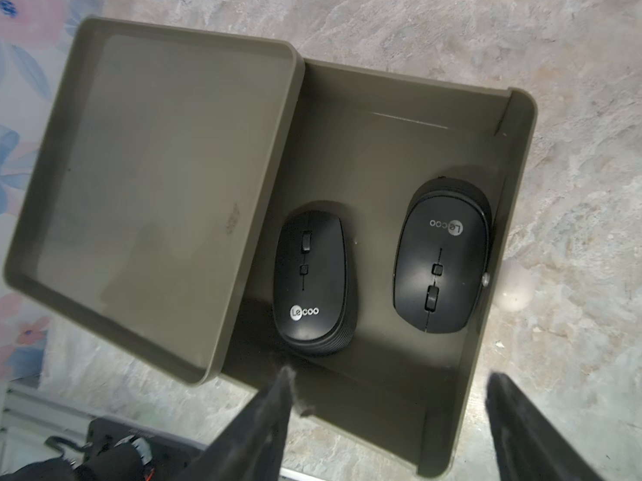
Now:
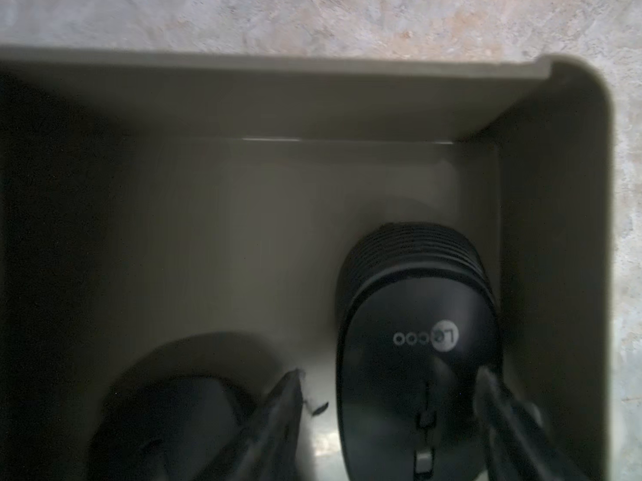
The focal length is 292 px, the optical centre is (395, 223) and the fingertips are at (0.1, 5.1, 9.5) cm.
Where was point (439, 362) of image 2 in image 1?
[450, 241]
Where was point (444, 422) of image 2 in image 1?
[446, 274]
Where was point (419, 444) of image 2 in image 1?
[431, 283]
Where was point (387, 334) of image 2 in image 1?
[428, 219]
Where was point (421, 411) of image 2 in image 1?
[435, 263]
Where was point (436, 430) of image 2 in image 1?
[441, 277]
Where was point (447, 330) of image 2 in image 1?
[457, 225]
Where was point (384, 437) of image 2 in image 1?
[415, 271]
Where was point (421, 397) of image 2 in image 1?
[436, 255]
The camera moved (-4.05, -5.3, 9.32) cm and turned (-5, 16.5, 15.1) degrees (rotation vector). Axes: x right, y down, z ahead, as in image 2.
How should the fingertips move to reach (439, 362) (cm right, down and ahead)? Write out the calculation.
Match in image 1: (450, 241)
Lens distortion: small
With the camera's turn undone = (450, 241) rotated by (5, -16.5, -15.1) degrees = (365, 212)
Shift in y = 212 - 362 = -150 px
Pixels from centre = 212 - 223 = -11 px
Depth = (focal length · move down - pixels from centre · move ahead) / shift = (292 · (-5.3) - (-11) · 9.32) / (-150) = (-1547.6 - (-102.52)) / (-150) = -1445.08 / (-150) = 9.6 cm
Right of the camera ≈ 1.5 cm
Down from the camera ≈ 4.3 cm
Offset = (right, down, depth) - fingertips = (1.5, 4.3, 9.6) - (0.1, 5.1, 9.5) = (1.4, -0.8, 0.1) cm
Would closing now pinch that exact spot? yes
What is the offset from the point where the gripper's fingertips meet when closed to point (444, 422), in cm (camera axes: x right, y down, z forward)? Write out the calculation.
Match in image 1: (446, 274)
Lens distortion: small
With the camera's turn undone = (446, 274) rotated by (5, -16.5, -15.1) degrees = (370, 244)
Shift in y = 244 - 422 = -178 px
Pixels from centre = 244 - 223 = 21 px
Depth = (focal length · move down - pixels from centre · move ahead) / shift = (292 · (-5.3) - 21 · 9.32) / (-178) = (-1547.6 - 195.72) / (-178) = -1743.32 / (-178) = 9.8 cm
Right of the camera ≈ 1.7 cm
Down from the camera ≈ 6.3 cm
Offset = (right, down, depth) - fingertips = (1.7, 6.3, 9.8) - (0.1, 5.1, 9.5) = (1.6, 1.2, 0.3) cm
Would closing now pinch that exact spot? maybe
